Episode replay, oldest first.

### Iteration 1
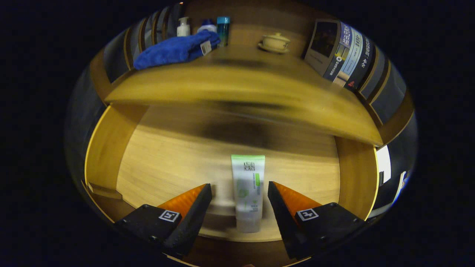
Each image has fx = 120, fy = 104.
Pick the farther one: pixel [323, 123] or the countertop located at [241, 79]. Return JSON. {"answer": "countertop located at [241, 79]"}
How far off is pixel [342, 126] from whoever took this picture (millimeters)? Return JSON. {"answer_mm": 115}
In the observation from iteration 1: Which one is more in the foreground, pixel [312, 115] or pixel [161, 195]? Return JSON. {"answer": "pixel [312, 115]"}
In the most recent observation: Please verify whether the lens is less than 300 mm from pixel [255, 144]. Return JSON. {"answer": true}

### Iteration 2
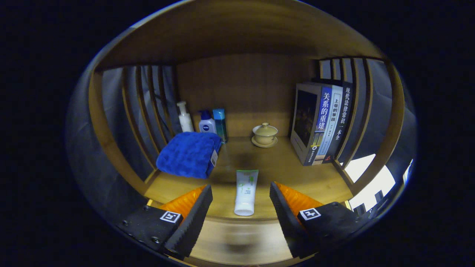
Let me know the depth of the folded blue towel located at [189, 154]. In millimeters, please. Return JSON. {"answer_mm": 320}
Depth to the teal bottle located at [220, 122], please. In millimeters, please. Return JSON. {"answer_mm": 426}
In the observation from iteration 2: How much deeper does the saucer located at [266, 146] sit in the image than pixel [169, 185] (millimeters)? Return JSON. {"answer_mm": 148}

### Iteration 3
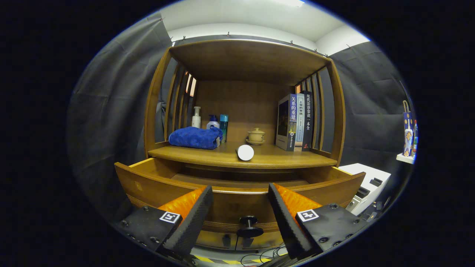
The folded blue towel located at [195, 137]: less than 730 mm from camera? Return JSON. {"answer": true}
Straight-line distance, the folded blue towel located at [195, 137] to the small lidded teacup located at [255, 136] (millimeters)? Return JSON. {"answer_mm": 279}
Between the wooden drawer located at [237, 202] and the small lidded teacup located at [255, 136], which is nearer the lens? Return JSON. {"answer": "wooden drawer"}

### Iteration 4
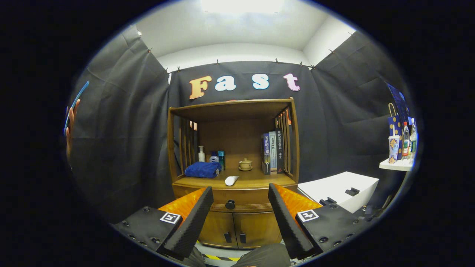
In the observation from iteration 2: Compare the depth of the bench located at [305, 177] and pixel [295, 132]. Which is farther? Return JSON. {"answer": "pixel [295, 132]"}
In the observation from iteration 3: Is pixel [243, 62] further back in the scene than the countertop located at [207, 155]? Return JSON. {"answer": true}
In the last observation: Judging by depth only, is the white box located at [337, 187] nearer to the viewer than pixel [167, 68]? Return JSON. {"answer": true}
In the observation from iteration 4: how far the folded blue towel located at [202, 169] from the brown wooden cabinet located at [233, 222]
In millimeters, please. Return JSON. {"answer_mm": 367}
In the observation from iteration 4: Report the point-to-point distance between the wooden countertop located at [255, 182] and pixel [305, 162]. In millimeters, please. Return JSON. {"answer_mm": 862}
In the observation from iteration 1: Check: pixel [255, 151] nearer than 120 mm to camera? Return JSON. {"answer": false}
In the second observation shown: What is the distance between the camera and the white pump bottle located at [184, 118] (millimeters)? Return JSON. {"answer_mm": 436}
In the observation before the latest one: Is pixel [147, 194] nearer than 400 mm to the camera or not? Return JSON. {"answer": true}
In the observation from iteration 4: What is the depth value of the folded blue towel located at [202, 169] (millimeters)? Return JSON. {"answer_mm": 616}
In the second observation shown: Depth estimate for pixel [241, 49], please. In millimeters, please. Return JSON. {"answer_mm": 295}
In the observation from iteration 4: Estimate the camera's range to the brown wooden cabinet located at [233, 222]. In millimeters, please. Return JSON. {"answer_mm": 458}
